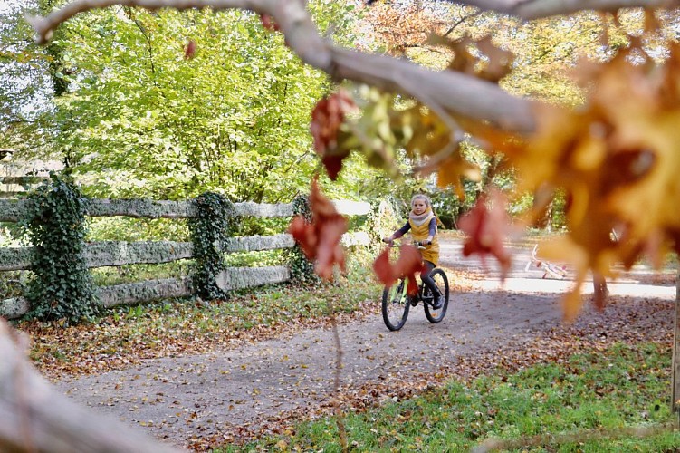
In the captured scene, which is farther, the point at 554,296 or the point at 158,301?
the point at 554,296

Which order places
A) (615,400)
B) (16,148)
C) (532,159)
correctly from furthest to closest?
1. (16,148)
2. (615,400)
3. (532,159)

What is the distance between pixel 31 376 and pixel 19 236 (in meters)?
8.51

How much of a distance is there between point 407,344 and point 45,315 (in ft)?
15.8

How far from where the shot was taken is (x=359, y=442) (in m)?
4.37

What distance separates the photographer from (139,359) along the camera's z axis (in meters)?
6.80

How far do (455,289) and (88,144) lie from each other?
8.05 meters

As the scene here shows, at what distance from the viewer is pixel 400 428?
183 inches

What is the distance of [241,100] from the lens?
400 inches

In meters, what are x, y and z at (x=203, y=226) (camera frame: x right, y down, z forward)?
(-2.39, -0.01, 10.15)

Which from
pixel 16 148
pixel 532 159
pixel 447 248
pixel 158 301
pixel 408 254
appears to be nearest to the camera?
pixel 532 159

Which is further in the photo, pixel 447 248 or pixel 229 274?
pixel 447 248

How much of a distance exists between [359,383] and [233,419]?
1445mm

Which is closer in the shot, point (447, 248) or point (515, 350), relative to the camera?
point (515, 350)

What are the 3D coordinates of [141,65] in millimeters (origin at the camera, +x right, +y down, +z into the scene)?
(-3418, -2770, 10023)

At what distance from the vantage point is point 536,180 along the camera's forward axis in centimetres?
53

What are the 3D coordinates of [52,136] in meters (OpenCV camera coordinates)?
(-6.97, -2.18, 14.09)

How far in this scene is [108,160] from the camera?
10.3 meters

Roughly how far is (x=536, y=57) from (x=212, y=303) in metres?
8.19

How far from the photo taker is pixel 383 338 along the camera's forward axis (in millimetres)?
7863

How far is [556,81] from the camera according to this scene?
33.9ft

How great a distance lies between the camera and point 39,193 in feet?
25.8

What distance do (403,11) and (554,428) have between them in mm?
11157
